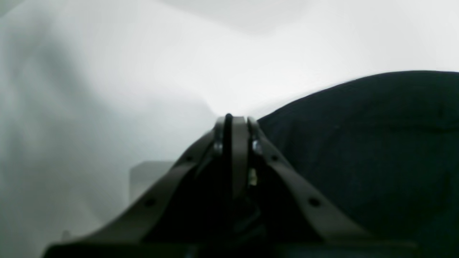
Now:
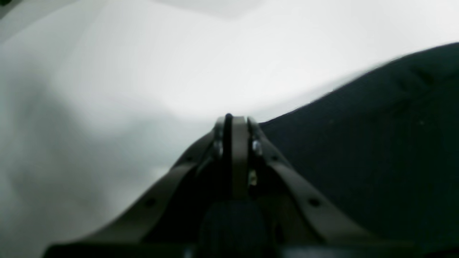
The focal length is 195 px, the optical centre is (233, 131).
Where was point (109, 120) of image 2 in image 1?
[79, 168]
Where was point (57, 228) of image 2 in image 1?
out of view
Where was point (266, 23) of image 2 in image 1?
[305, 49]
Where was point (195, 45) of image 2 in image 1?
[202, 72]
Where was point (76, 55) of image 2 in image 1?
[35, 67]
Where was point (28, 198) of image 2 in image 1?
out of view
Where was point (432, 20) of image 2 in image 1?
out of view
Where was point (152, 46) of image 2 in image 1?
[142, 66]
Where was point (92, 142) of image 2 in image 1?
[56, 194]
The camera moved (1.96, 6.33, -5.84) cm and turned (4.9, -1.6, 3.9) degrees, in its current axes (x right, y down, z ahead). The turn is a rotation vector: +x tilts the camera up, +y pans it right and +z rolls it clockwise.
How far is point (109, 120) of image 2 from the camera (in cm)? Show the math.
Same point in image 1: (79, 168)
Lens distortion: small
Without the rotation = (79, 168) rotated by (-4.9, 1.6, -3.9) degrees = (88, 195)
Parallax in y = 195 - 120 = 75 px
Pixels from centre = 195 - 131 = 64 px
Depth = (focal length · move down - pixels from centre · move ahead) / parallax = (195 · 6.33 - 64 · (-5.84)) / 75 = (1234.35 - (-373.76)) / 75 = 1608.11 / 75 = 21.4 cm
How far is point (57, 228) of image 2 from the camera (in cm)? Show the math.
Same point in image 1: out of view, so can't triangulate
Depth ≈ 20.6 cm
